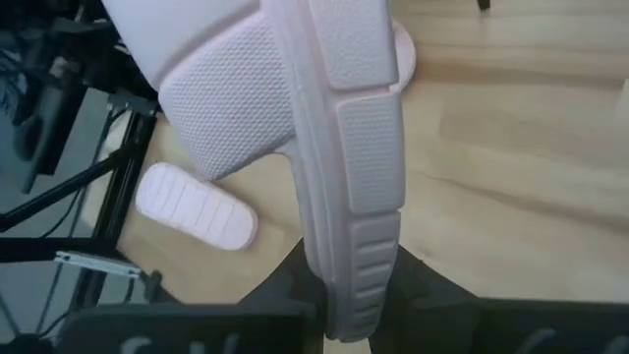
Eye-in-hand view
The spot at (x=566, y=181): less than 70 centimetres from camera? Yes.
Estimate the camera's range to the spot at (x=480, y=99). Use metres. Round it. About 0.37 metres.
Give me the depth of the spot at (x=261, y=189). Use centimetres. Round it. About 52 centimetres.
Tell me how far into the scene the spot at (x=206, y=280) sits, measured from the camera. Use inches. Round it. About 22 inches.
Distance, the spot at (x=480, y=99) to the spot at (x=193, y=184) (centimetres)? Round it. About 43 centimetres.
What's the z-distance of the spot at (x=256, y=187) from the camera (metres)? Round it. About 0.53 metres.
